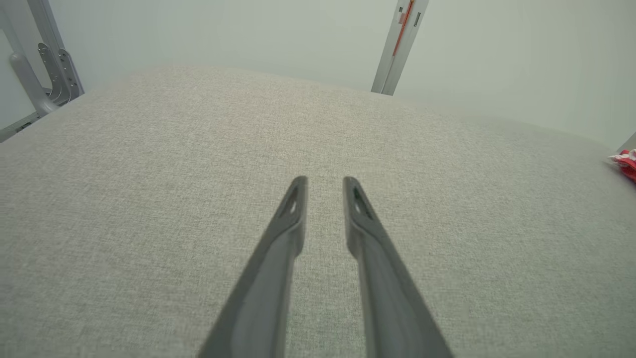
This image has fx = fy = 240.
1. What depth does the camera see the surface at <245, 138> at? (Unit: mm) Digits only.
266
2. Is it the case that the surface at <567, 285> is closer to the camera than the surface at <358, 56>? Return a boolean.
true
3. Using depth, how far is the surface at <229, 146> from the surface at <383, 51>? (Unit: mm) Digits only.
629
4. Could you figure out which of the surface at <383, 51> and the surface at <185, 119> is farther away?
surface at <383, 51>
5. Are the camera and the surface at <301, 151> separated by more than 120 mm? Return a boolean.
true
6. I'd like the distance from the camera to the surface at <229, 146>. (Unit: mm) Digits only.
253
